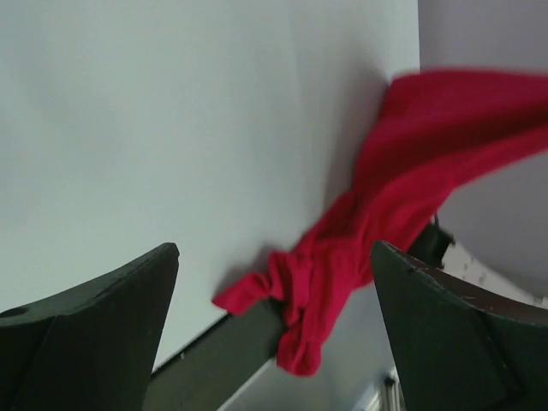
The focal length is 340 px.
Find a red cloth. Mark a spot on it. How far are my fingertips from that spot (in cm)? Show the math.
Where the fingertips would meet: at (272, 248), depth ≈ 14.9 cm
Red cloth: at (451, 126), depth ≈ 43.7 cm
Forward = object depth − fingertip depth = 43.7 − 14.9 = 28.8 cm
Right of the fingertips ≈ 23.2 cm
Down from the fingertips ≈ -12.5 cm
Total distance = √(forward² + right² + down²) = √(28.8² + 23.2² + (-12.5)²) = 39.0 cm
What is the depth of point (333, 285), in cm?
51.8
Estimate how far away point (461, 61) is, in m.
0.663
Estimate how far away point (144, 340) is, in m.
0.112
